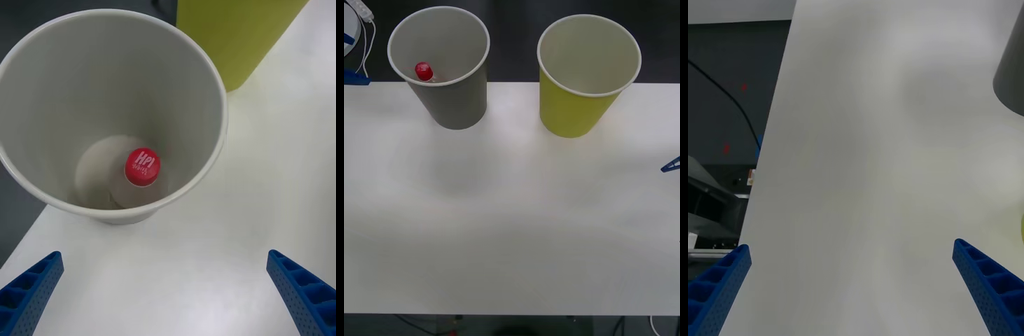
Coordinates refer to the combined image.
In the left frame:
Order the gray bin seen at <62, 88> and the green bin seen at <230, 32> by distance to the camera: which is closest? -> gray bin
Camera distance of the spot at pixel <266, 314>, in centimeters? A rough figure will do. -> 41
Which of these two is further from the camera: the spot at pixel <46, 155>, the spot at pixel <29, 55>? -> spot at pixel <46, 155>
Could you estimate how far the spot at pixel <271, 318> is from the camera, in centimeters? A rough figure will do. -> 41
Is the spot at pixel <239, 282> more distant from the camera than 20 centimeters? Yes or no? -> yes
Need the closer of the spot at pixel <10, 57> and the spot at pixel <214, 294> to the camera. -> spot at pixel <10, 57>
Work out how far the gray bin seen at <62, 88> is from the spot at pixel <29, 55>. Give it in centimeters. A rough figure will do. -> 7
